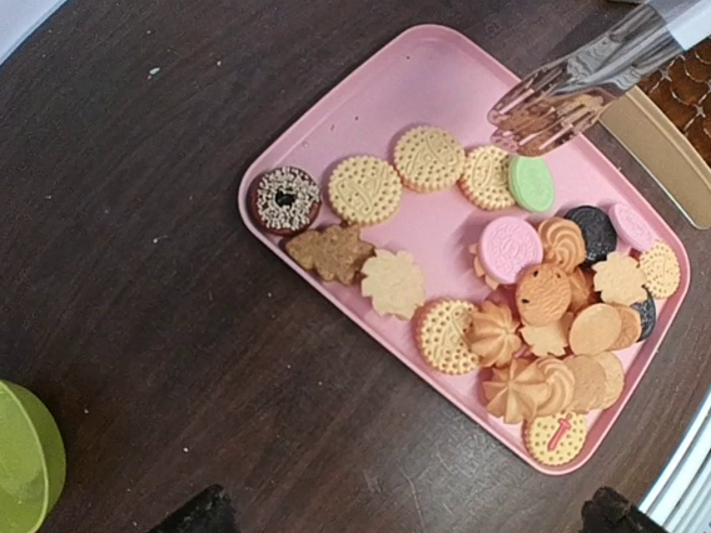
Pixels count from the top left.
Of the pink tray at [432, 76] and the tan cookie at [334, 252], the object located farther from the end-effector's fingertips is the pink tray.
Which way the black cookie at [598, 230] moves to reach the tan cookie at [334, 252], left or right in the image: left.
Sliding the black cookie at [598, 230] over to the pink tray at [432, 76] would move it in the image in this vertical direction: up.
